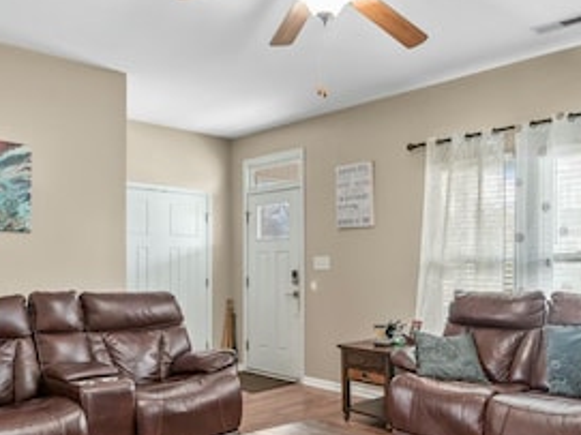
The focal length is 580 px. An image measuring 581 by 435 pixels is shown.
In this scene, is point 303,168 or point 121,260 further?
point 303,168

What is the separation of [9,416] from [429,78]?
370cm

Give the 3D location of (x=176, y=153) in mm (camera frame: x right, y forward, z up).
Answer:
(-1167, 6385, 647)

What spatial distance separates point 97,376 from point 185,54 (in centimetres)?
226

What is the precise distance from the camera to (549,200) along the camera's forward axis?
3.85 metres

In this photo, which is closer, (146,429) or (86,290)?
(146,429)

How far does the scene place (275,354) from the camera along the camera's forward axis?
6075 mm

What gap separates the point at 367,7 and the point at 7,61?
9.19 feet

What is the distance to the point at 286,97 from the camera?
5.23 metres

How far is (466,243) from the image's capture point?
4.30 metres

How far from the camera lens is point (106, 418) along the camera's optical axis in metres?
3.16

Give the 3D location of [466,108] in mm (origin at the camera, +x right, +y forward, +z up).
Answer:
(1380, 4500, 830)

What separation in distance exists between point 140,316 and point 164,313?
175 mm

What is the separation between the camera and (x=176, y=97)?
17.4 ft

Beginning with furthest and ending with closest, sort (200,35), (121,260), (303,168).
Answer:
1. (303,168)
2. (121,260)
3. (200,35)

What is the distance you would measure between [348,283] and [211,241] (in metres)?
1.93

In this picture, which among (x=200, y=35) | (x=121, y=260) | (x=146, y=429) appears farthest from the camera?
(x=121, y=260)

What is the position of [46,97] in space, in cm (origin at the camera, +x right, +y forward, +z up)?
(-174, 448, 84)

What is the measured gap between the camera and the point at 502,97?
14.0 feet

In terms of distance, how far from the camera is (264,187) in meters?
6.35

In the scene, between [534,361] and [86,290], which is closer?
[534,361]

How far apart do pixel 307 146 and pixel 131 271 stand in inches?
85.1

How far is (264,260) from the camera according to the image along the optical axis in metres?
6.32
